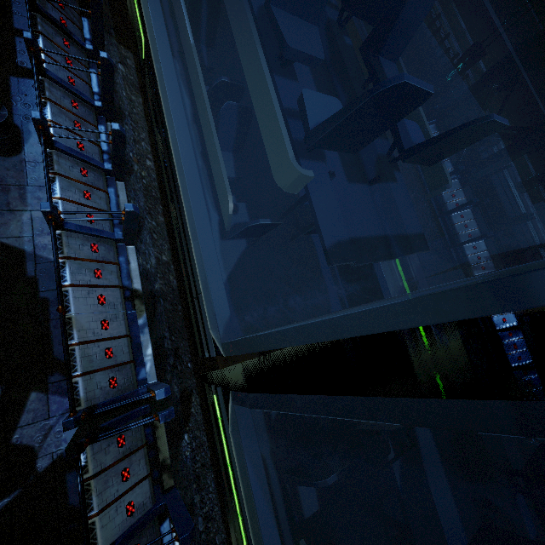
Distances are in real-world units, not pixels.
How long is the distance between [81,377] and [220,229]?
248cm

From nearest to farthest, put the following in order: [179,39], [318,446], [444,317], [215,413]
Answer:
[444,317], [215,413], [318,446], [179,39]

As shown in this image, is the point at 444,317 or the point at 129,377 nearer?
the point at 444,317

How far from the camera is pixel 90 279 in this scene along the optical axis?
3648 millimetres

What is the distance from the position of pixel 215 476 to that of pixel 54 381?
126 inches

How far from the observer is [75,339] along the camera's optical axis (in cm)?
326

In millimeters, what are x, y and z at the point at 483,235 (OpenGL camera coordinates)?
(6822, 1199, -8820)

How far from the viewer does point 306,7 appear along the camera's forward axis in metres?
2.37

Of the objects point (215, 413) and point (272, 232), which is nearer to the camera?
point (215, 413)

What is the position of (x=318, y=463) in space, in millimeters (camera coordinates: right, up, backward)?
(502, -2107, -3004)

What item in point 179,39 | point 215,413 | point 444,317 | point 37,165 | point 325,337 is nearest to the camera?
point 444,317

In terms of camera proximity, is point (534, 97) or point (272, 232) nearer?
point (272, 232)

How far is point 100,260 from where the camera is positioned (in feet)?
12.7

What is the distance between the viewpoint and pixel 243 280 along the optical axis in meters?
3.87

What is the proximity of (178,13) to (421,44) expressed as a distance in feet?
50.7

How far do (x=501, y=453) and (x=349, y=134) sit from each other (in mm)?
3185

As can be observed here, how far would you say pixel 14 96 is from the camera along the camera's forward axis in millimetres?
4367

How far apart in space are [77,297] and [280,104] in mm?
3267

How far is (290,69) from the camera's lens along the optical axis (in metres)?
2.69

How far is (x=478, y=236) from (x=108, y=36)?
1207 cm

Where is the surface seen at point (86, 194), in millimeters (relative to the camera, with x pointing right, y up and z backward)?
(-2707, 1134, -3965)

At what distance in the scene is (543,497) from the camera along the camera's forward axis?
213 cm

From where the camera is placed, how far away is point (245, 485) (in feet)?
8.98
